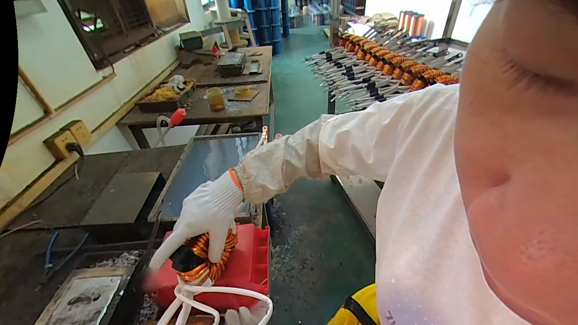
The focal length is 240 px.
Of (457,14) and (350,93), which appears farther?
(457,14)

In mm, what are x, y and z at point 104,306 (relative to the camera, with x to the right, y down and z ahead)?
(-358, 279, 472)

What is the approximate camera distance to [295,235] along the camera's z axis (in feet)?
5.267

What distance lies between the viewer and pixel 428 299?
0.751 feet

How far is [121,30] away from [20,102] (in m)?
0.870

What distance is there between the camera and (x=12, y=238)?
2.451 feet

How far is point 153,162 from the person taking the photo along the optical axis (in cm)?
102.1

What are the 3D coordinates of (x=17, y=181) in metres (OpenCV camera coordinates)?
(-0.983, 0.067, 0.883)

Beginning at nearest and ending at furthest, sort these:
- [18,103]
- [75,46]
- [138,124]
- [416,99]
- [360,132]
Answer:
[416,99] < [360,132] < [18,103] < [75,46] < [138,124]

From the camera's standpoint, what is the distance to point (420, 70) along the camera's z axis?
846 mm

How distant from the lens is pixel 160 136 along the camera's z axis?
4.668 feet

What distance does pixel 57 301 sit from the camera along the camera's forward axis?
1.596 feet

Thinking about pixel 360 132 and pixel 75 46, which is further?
pixel 75 46

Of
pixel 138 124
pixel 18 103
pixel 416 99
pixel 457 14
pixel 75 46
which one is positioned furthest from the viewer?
pixel 457 14

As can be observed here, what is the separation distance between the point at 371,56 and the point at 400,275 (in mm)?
1060

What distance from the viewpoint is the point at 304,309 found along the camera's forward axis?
1252 mm

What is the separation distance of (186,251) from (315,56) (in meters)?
1.234

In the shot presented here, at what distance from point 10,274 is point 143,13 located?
1.822 metres

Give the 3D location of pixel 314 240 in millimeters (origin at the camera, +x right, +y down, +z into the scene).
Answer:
(163, 503, 1566)

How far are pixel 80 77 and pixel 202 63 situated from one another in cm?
103.5

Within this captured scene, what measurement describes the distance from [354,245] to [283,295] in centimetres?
52.3

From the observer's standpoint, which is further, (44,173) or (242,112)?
(242,112)

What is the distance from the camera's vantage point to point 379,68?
1.024 metres
